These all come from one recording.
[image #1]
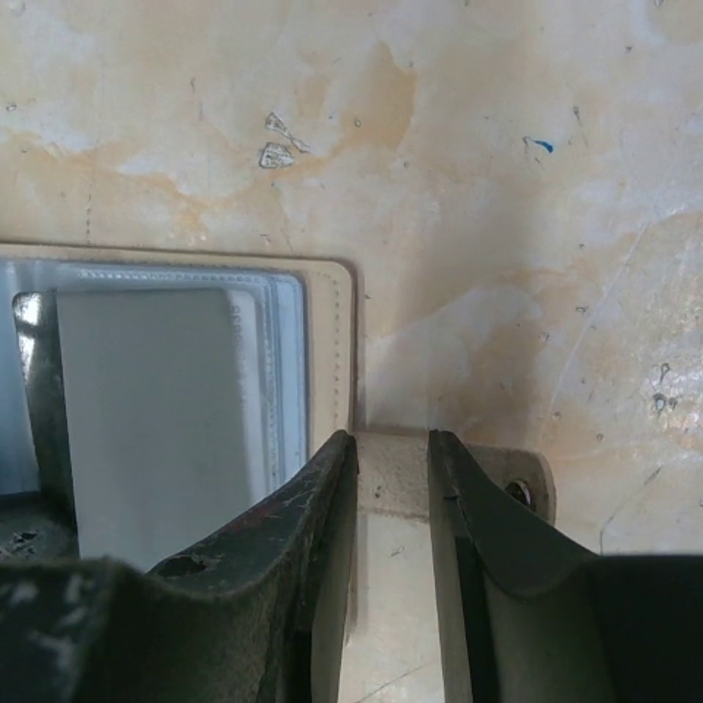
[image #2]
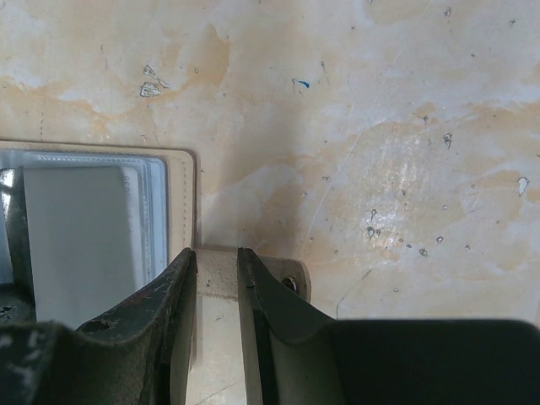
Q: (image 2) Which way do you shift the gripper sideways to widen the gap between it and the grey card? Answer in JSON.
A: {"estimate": "right"}
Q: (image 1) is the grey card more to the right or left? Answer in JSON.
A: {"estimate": "left"}
